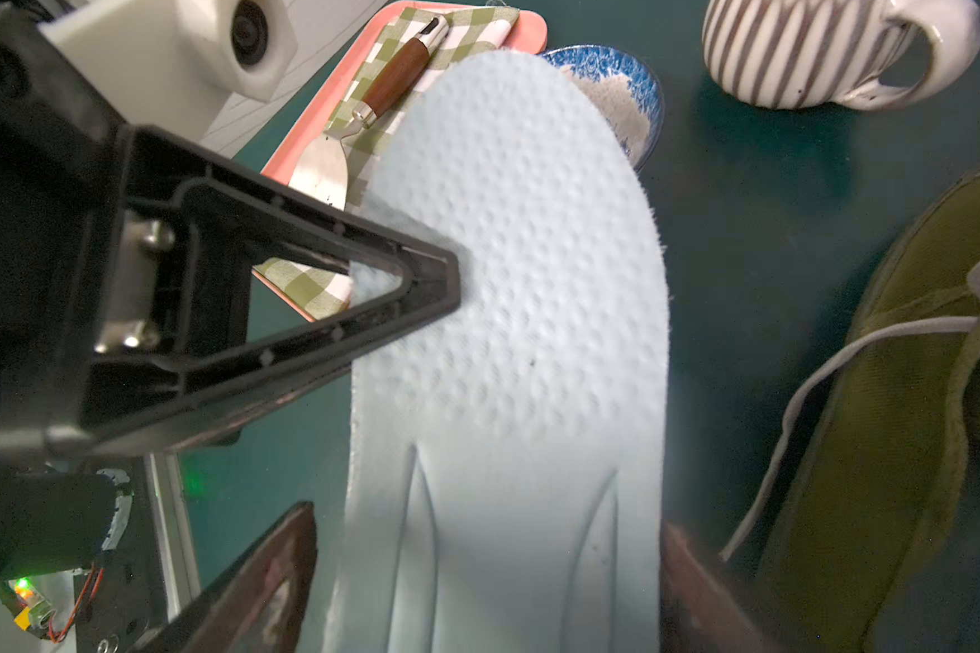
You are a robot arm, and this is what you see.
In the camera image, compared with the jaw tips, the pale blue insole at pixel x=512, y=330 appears higher.
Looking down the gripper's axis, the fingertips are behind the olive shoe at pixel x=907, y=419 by 4.5 centimetres.
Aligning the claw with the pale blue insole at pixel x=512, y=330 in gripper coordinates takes 1.1 centimetres right and 4.2 centimetres up.
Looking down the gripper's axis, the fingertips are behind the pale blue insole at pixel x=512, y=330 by 1.9 centimetres.
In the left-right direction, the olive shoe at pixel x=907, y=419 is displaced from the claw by 16.2 centimetres right.
